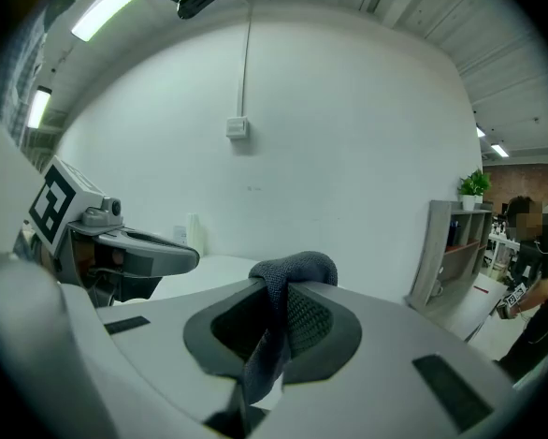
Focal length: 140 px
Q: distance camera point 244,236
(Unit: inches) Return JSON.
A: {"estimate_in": 25.3}
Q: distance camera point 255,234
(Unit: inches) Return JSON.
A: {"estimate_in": 25.1}
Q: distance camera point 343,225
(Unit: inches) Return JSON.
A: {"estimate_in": 23.7}
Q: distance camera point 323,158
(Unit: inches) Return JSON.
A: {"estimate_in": 21.9}
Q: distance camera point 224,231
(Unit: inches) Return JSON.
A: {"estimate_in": 25.5}
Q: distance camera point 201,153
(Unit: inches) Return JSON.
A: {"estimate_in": 23.2}
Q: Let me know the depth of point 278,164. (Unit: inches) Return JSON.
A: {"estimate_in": 22.6}
